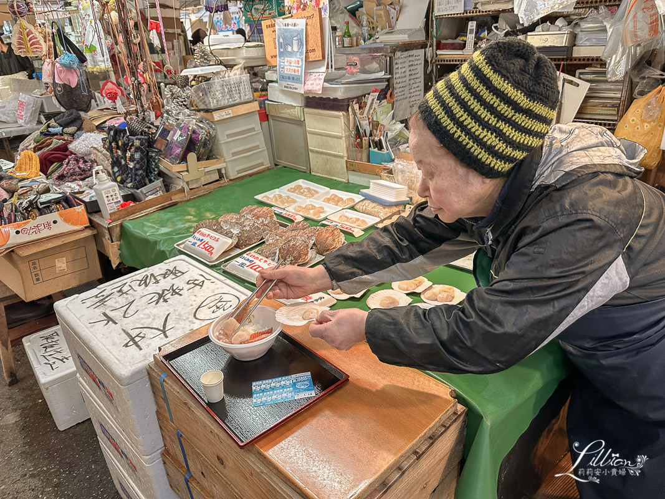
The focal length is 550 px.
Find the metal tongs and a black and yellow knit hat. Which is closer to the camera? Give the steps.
Metal tongs: pixel (251, 299), depth ≈ 121.2 cm
Black and yellow knit hat: pixel (494, 106), depth ≈ 86.7 cm
Depths: 86.7 < 121.2
Closer: black and yellow knit hat
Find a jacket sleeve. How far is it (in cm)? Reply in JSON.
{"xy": [510, 302], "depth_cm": 90.0}
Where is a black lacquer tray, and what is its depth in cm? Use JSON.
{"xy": [242, 378], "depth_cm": 108.8}
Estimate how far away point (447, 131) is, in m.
0.910
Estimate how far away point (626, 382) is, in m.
1.051
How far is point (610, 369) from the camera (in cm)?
105.4
